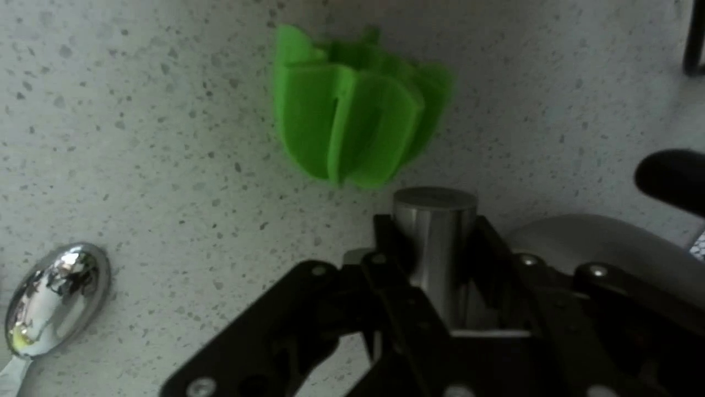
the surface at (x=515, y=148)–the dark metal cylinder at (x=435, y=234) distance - 8 centimeters
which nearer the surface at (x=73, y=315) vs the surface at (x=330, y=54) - the surface at (x=330, y=54)
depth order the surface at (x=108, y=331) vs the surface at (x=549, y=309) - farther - the surface at (x=108, y=331)
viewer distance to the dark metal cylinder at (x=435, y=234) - 15 centimeters
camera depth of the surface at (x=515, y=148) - 20 centimeters
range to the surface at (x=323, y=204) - 18 centimeters
